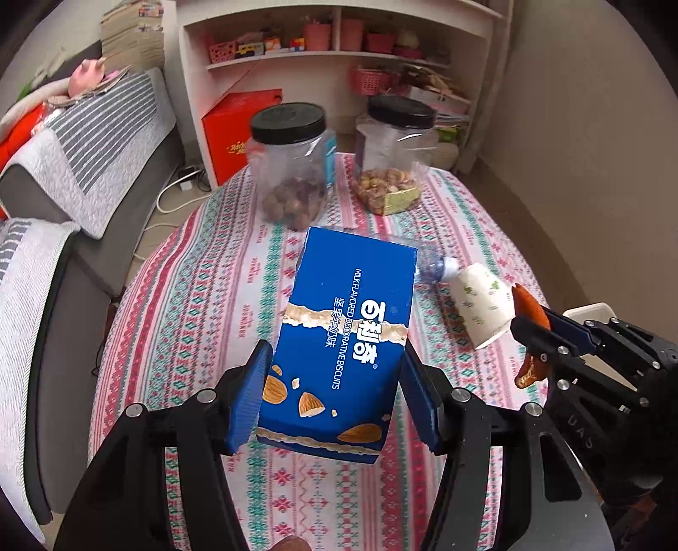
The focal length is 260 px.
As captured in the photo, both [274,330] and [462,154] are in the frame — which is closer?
[274,330]

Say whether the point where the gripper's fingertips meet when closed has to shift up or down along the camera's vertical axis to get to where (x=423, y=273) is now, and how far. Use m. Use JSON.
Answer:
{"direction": "up", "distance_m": 0.042}

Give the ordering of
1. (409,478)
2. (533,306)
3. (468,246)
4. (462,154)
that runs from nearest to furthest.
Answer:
(533,306)
(409,478)
(468,246)
(462,154)

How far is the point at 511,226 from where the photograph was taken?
31.16 inches

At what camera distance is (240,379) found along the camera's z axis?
0.08 metres

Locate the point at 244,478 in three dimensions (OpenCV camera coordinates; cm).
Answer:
(-8.3, 18.3, 17.9)

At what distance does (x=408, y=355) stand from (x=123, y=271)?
0.78m

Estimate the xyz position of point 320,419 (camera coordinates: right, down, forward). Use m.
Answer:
(-0.005, 0.057, 0.095)

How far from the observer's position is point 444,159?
869mm

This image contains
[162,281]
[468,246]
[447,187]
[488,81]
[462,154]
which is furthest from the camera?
[462,154]

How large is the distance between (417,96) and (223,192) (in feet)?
2.41

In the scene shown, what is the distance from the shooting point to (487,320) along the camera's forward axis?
0.779 feet

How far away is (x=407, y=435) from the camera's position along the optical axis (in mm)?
211

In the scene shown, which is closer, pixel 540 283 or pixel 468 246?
pixel 468 246

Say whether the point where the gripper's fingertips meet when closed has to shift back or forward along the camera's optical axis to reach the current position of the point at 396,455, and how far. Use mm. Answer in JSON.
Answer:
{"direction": "forward", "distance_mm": 69}

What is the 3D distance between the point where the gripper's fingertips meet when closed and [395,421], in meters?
0.15

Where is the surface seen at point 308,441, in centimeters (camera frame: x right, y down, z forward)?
(-1.1, 6.8, 9.4)

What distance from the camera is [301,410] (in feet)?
0.32

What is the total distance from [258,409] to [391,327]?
65mm

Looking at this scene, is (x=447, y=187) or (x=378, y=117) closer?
(x=378, y=117)

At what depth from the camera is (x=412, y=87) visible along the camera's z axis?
2.237ft

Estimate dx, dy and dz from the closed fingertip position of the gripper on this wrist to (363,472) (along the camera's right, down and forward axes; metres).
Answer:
(0.027, 0.141, 0.060)

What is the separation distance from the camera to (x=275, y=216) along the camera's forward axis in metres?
0.36

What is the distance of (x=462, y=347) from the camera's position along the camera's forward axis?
0.26 metres

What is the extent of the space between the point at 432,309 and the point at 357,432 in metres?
0.23

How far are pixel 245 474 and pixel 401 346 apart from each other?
0.20m
